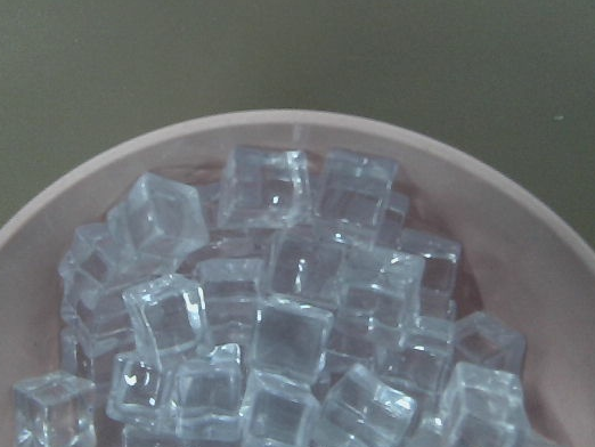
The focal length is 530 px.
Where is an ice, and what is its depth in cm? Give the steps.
Location: (55, 403)
Edge pixels: (15, 417), (92, 416)
Apparent size = sqrt((92 - 15)^2 + (417 - 416)^2) = 77 px
Actual size: about 2.4 cm
Distance from the camera = focal length * actual size / apparent size = 530 * 2.4 / 77 = 16.5 cm
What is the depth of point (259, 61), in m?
0.235
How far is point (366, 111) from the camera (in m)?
0.230
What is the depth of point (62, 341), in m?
0.189
